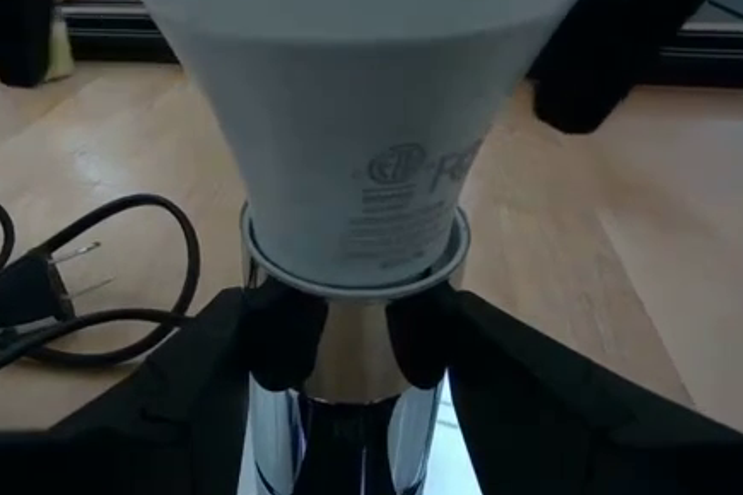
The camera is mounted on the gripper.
Operator: With one ping from a sonar on the camera, would it pick up the echo off the polished chrome socket stem seen at x=345, y=419 before the one off the lightbulb seen at x=366, y=111?
Robot: no
Operator: Would the polished chrome socket stem seen at x=345, y=419 need a longer hook than the lightbulb seen at x=366, y=111 to pull it in to the camera?
Robot: yes
